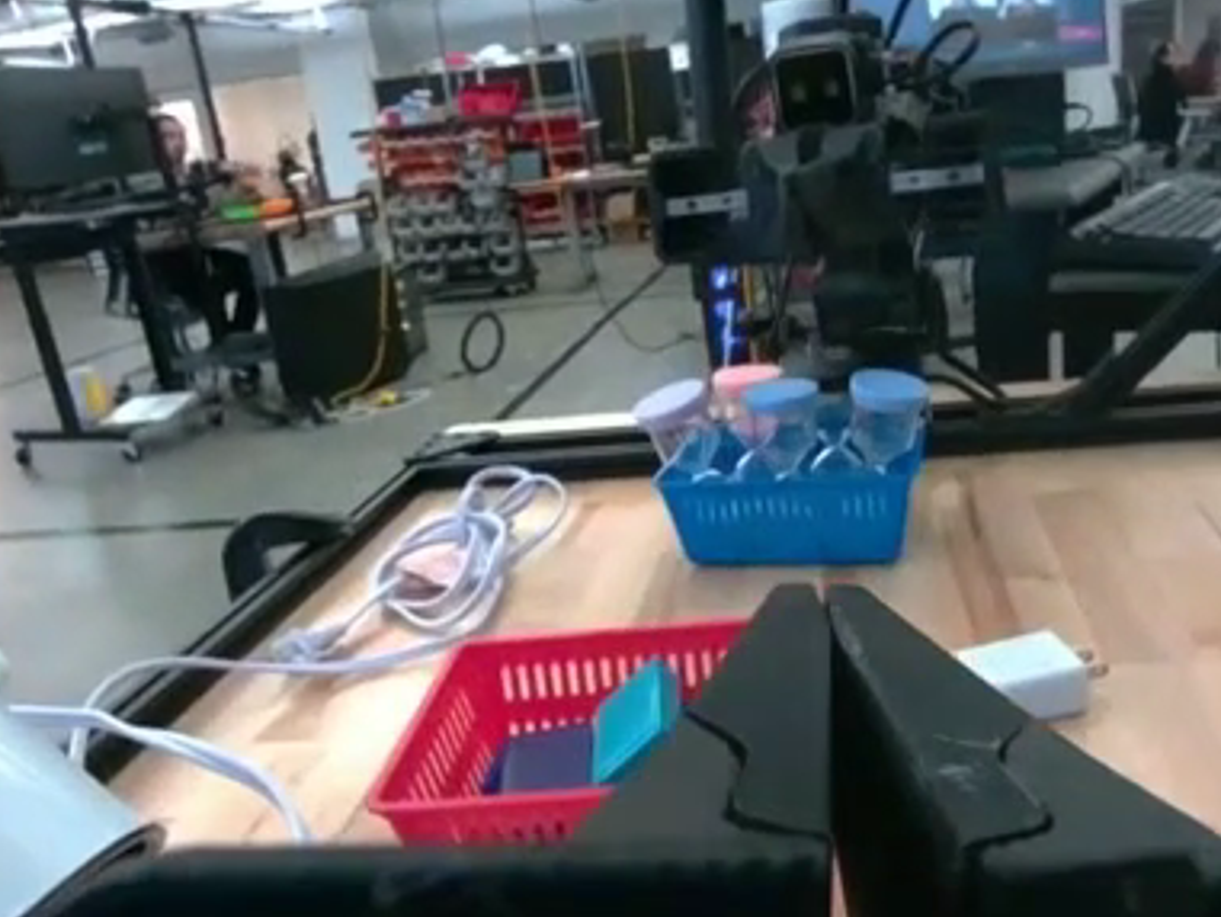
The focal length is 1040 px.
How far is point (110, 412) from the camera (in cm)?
410.1
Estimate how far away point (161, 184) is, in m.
3.708
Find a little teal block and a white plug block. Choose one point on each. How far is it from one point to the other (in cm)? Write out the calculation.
Little teal block: at (639, 710), depth ≈ 39.5 cm
White plug block: at (1030, 665), depth ≈ 43.7 cm
Gap across the image ≈ 16.1 cm
Depth gap = 43.7 - 39.5 = 4.2 cm
Total distance = √(gap across the image² + depth gap²) = √(16.1² + 4.2²) = 16.6 cm
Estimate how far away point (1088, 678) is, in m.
0.443
